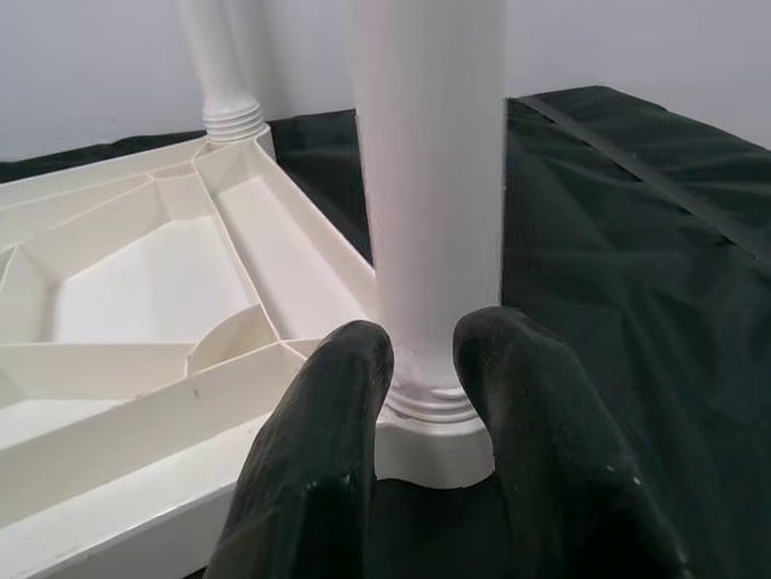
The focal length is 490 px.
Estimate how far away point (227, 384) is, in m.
0.169
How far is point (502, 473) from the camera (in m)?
0.076
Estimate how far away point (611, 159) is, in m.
0.385
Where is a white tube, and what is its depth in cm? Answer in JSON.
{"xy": [427, 54], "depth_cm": 10.4}
